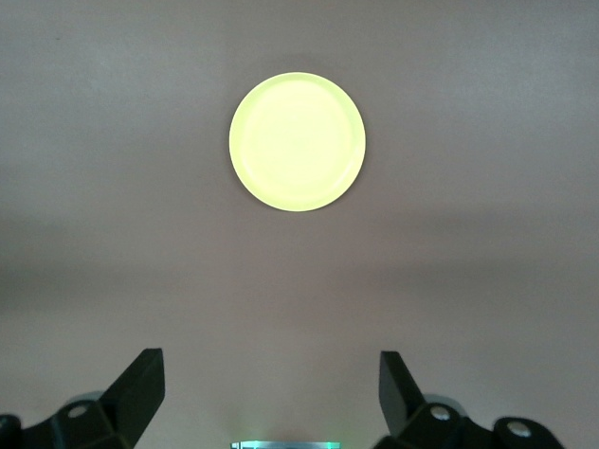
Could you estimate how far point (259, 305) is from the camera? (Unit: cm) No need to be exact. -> Its depth is about 57 centimeters.
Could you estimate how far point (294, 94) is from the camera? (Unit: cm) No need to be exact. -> Its depth is about 50 centimeters.
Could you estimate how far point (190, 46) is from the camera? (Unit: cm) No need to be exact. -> Its depth is about 49 centimeters.
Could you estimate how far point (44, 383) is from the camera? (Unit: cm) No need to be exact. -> Its depth is about 61 centimeters.
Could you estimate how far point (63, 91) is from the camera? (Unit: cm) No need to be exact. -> Its depth is about 50 centimeters.
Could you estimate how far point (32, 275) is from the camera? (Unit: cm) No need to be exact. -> Its depth is about 57 centimeters.
